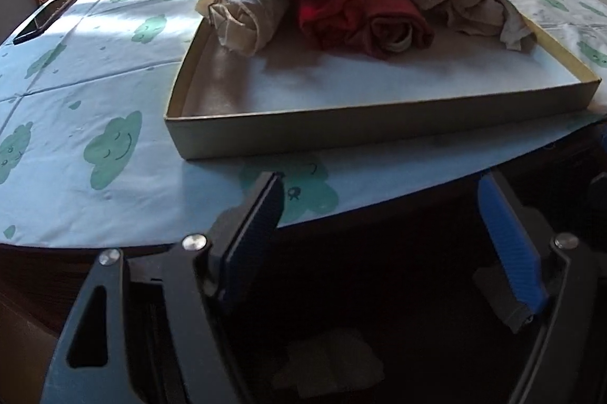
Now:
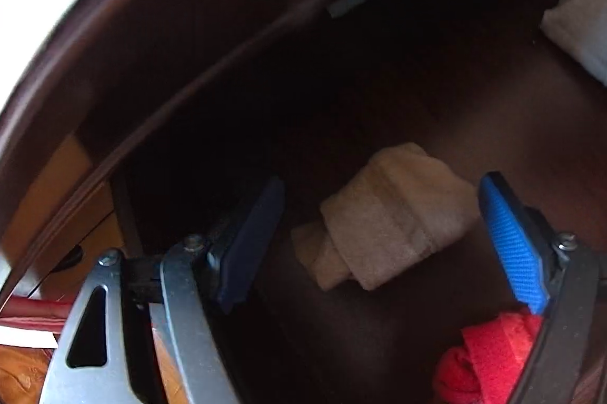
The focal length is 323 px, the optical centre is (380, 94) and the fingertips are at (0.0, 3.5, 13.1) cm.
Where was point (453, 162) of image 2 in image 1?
[377, 347]
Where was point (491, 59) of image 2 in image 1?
[432, 293]
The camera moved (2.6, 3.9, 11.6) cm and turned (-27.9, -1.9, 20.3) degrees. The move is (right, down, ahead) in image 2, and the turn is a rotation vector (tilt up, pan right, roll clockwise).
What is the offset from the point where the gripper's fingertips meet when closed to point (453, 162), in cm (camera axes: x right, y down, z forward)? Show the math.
Same point in image 1: (377, 347)
Lens distortion: too large to triangulate
Depth ~ 16.6 cm
Right of the camera ~ 3.9 cm
Down from the camera ~ 3.6 cm
Offset = (right, down, depth) - fingertips = (3.9, 3.6, 16.6) - (0.0, 3.5, 13.1) = (3.9, 0.1, 3.5) cm
Would closing now pinch that exact spot? no
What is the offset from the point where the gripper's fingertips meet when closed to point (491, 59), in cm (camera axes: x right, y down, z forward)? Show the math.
Same point in image 1: (432, 293)
Lens distortion: too large to triangulate
Depth ~ 19.2 cm
Right of the camera ~ 6.9 cm
Down from the camera ~ -2.2 cm
Offset = (right, down, depth) - fingertips = (6.9, -2.2, 19.2) - (0.0, 3.5, 13.1) = (6.9, -5.7, 6.1) cm
Would closing now pinch that exact spot? no
